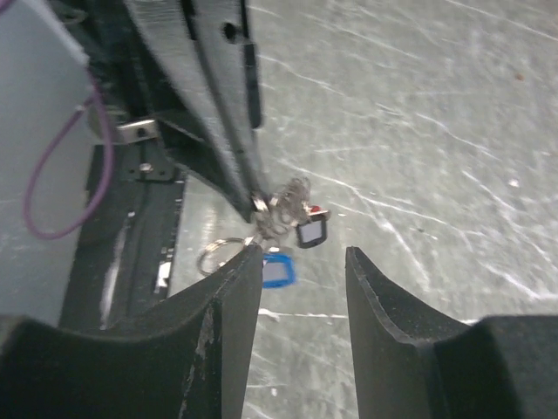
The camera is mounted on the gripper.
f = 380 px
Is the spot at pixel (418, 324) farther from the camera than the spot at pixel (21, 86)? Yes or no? No.
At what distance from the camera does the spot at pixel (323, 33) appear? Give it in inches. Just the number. 22.3
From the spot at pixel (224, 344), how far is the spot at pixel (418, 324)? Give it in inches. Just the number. 1.8
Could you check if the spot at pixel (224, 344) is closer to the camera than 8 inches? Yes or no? Yes.
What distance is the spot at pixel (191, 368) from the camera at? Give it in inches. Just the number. 2.7
